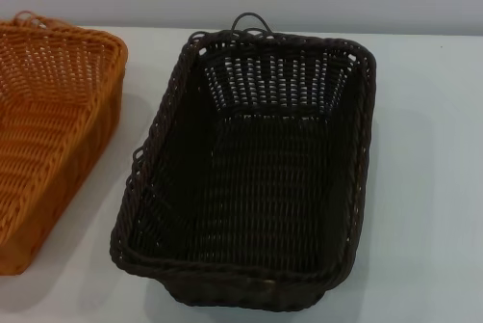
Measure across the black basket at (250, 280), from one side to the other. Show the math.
Actual size ≈ 20.8 cm
Edge pixels: (146, 139), (365, 199)
Size in the image = √((365 − 146)² + (199 − 139)²) = 227 px
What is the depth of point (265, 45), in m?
0.604
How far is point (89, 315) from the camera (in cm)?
54.1
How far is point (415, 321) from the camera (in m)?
0.516
